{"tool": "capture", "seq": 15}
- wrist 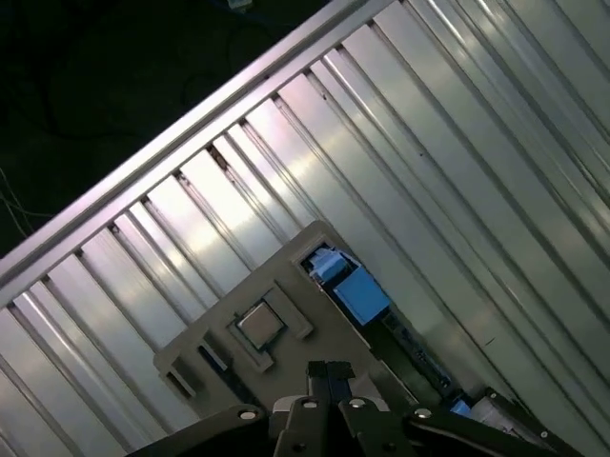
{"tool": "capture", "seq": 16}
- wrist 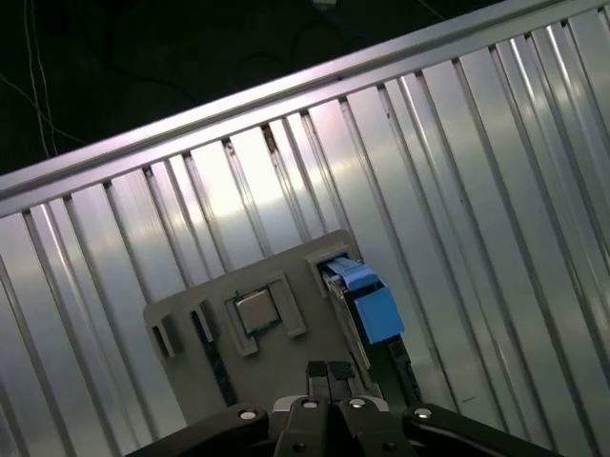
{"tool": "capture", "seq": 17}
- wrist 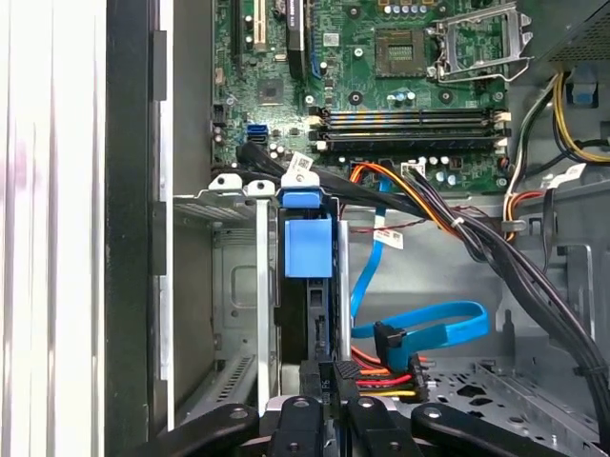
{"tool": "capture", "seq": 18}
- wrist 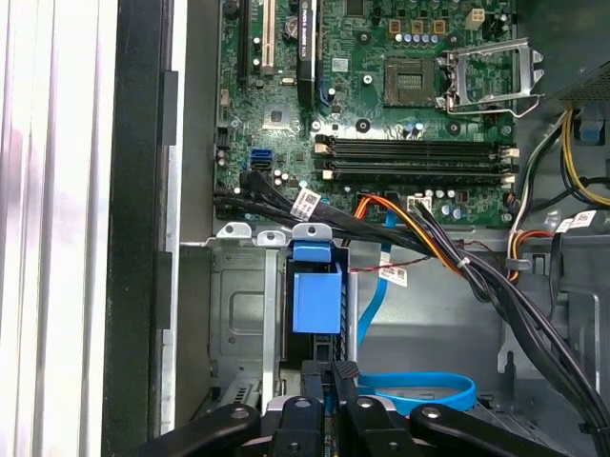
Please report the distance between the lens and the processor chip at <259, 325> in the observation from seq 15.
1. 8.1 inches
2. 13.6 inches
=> 2. 13.6 inches
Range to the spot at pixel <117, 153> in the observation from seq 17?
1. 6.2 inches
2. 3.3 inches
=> 1. 6.2 inches
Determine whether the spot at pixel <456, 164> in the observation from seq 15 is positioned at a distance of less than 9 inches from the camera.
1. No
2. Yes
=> 1. No
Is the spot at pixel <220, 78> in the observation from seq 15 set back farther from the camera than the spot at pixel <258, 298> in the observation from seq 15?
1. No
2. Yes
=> 2. Yes
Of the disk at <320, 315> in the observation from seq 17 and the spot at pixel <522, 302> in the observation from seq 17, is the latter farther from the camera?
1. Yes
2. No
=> 1. Yes
